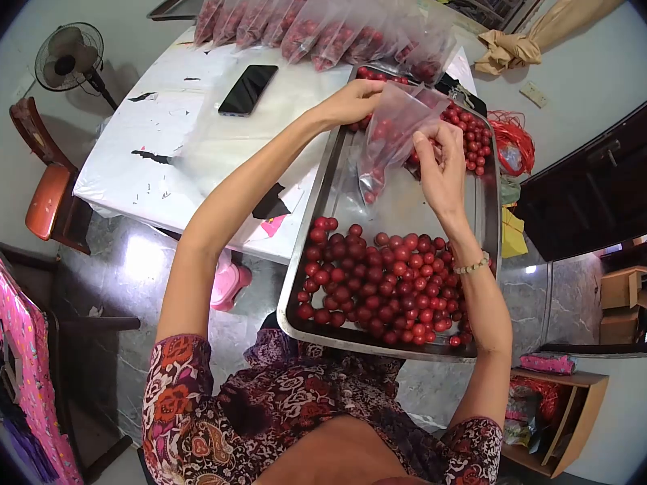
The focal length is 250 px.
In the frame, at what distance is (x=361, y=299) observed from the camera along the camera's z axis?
1.227 feet

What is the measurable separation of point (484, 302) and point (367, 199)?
0.257 m

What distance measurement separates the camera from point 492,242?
0.426 meters

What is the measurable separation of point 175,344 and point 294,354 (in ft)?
1.099

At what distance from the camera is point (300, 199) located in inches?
16.71

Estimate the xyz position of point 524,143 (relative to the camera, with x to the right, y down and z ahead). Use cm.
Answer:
(102.2, -50.6, 88.9)

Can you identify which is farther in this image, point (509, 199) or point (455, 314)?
point (509, 199)

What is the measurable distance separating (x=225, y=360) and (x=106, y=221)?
109.1cm

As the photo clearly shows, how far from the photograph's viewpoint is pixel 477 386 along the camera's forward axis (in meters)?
0.248

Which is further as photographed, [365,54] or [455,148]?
[365,54]

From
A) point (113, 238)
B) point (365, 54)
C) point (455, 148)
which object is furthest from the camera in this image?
point (113, 238)

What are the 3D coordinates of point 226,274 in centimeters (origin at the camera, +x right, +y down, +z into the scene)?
(-41.5, 13.9, 101.3)

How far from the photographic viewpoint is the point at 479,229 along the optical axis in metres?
0.459

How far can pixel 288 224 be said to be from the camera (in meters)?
0.415

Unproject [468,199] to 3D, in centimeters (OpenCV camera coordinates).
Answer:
(32.6, -9.6, 48.7)

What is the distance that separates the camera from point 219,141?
1.372 ft

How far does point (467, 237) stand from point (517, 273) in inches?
69.22

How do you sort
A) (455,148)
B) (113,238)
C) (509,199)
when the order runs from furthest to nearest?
(113,238) > (509,199) > (455,148)

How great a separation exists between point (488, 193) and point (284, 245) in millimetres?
446

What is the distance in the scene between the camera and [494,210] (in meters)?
0.435

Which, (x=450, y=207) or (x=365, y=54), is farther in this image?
(x=365, y=54)

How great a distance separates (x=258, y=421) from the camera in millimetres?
191

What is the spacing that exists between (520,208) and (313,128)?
1.942 m
